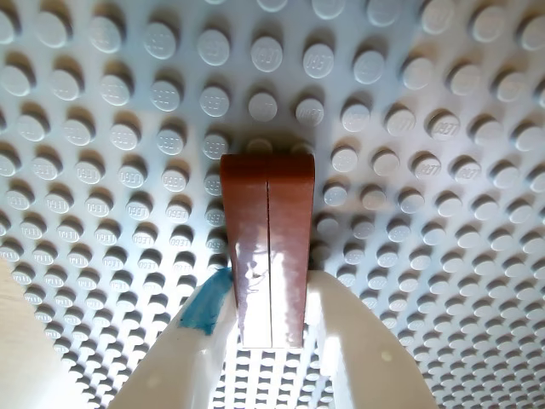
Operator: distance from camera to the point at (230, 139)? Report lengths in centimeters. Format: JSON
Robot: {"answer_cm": 10.6}
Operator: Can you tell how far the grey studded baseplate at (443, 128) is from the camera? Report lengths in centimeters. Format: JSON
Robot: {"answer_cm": 10.0}
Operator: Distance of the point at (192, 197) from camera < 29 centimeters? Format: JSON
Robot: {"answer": true}
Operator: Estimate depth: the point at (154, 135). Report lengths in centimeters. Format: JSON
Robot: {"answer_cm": 10.6}
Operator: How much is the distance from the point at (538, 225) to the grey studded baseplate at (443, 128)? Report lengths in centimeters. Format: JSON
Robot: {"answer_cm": 6.9}
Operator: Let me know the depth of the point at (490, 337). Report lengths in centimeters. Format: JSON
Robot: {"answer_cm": 16.5}
